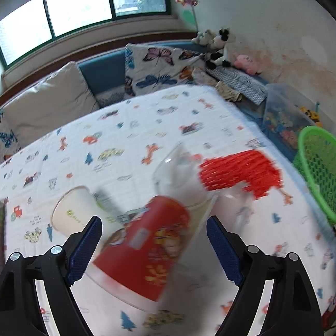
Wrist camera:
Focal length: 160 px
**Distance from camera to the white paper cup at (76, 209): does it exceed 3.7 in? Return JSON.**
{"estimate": true}

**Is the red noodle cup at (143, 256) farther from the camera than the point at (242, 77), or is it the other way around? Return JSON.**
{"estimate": "point at (242, 77)"}

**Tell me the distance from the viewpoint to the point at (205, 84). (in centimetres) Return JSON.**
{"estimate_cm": 93.5}

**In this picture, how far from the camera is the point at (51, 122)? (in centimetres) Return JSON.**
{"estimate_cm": 73.7}

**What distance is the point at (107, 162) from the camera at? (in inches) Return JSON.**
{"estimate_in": 10.9}

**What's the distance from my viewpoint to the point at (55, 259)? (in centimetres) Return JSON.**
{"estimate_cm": 5.4}

